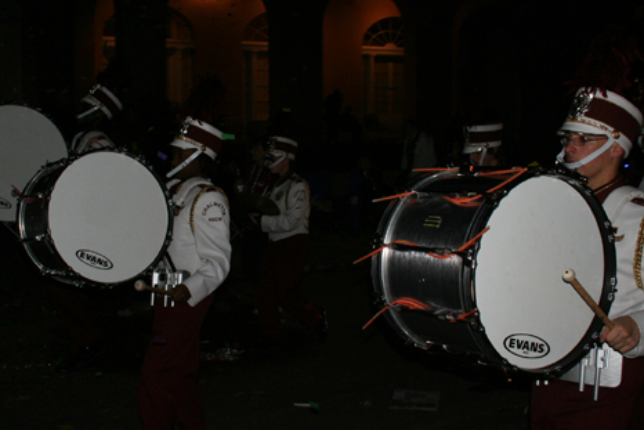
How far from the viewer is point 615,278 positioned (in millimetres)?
2975

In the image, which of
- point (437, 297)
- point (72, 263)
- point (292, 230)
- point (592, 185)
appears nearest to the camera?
point (437, 297)

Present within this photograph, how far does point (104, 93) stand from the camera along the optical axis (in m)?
7.66

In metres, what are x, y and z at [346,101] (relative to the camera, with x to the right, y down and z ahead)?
(0.64, -3.03, 21.95)

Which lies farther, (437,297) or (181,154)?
(181,154)

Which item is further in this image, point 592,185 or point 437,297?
point 592,185

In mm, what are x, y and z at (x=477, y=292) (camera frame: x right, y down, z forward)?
(492, 243, 2675)

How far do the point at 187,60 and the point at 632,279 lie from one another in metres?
18.1

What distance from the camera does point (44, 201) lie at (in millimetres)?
4260

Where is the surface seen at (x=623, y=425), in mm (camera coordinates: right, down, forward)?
(1090, 757, 3105)

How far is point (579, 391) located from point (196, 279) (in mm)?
2094

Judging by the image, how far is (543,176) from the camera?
9.45ft

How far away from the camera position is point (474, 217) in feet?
9.01

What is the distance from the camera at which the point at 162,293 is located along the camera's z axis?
168 inches

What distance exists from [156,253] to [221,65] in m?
16.6

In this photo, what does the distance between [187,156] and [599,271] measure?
2666 mm

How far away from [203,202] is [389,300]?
72.9 inches

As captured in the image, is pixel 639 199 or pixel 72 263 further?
pixel 72 263

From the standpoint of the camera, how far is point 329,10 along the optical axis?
2156 centimetres

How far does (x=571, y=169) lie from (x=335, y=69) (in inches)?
739

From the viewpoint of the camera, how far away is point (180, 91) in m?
20.3

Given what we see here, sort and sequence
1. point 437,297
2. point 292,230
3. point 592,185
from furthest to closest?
point 292,230, point 592,185, point 437,297

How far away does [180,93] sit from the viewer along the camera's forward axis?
20.2 m
